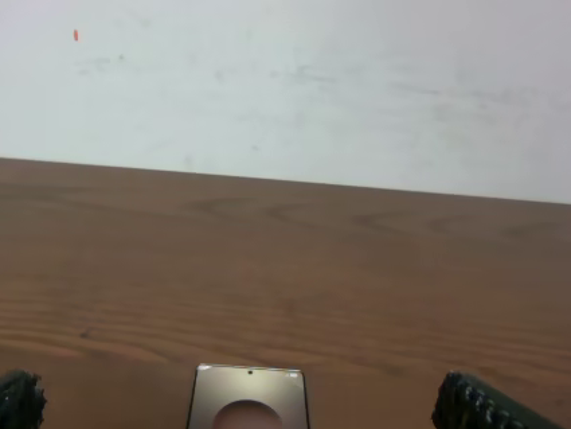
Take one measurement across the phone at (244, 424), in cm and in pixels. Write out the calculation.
True size: about 7.8 cm
Opposite edges: (187, 424), (308, 424)
Apparent size = 308 - 187 = 121 px
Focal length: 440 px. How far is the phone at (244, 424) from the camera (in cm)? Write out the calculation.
Depth = focal length * true size / apparent size = 440 * 7.8 / 121 = 28.4 cm
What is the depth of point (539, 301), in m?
0.424
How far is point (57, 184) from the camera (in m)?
0.555
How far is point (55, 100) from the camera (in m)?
0.578
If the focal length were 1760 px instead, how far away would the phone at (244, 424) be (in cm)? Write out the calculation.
Depth = focal length * true size / apparent size = 1760 * 7.8 / 121 = 113.5 cm
